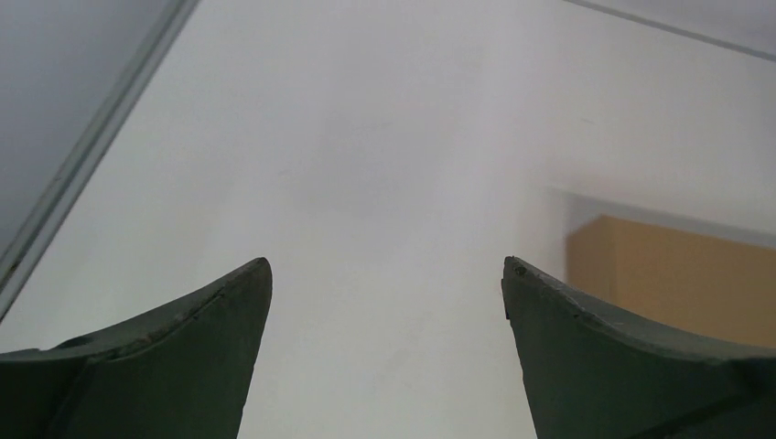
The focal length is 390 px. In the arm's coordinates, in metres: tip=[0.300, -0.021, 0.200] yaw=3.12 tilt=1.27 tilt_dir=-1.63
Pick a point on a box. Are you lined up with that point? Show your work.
Box: at (691, 279)
Spot straight below the gripper: (361, 330)
Offset right in the picture: about 0.255 m
Offset up in the picture: about 0.034 m
Picture right, in the arm's axes = (cos(yaw), sin(yaw)) = (cos(3.12), sin(3.12)) = (-1.000, 0.022)
Picture up, in the arm's axes = (-sin(yaw), cos(yaw)) = (-0.022, -1.000)
Move = offset right * picture right + offset up * picture up = 0.255 * (-1.000, 0.022) + 0.034 * (-0.022, -1.000) = (-0.256, -0.028) m
Target = tip + move = (0.300, -0.021) + (-0.256, -0.028) = (0.044, -0.049) m
Distance to move = sqrt((-0.256)^2 + (-0.028)^2) = 0.258 m
Lined up (within 0.02 m)? 0.258 >= 0.02, so no
